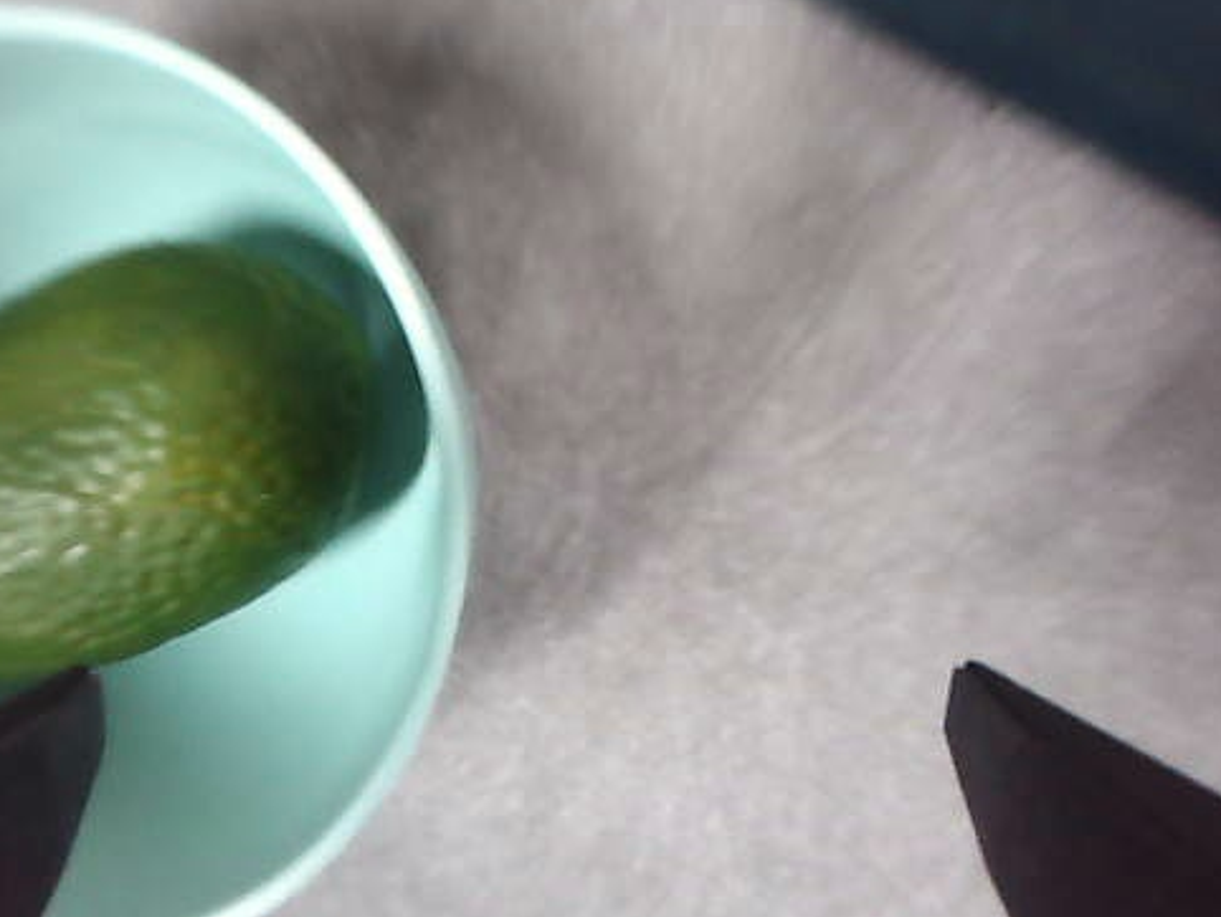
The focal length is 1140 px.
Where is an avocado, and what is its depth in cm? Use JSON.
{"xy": [100, 487], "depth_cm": 13.8}
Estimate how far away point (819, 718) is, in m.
0.181
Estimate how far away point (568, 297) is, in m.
0.183
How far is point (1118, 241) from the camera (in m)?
0.167
